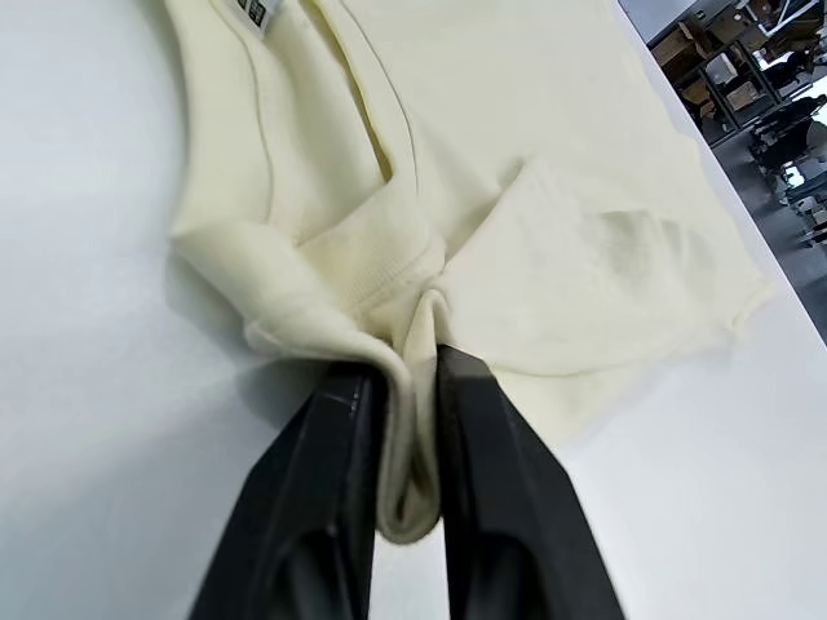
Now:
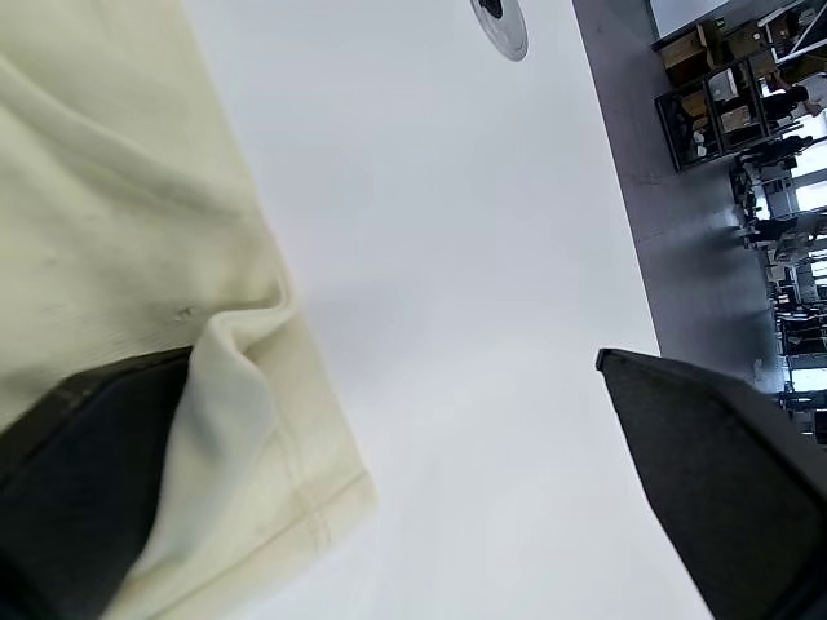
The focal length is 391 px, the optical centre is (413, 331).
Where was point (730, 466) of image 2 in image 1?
on the gripper
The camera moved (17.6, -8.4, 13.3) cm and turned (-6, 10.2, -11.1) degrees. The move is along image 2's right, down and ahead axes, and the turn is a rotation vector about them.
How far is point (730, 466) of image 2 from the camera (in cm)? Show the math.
Match in image 1: it moves with the camera, so can't triangulate
Estimated depth ≈ 5.8 cm
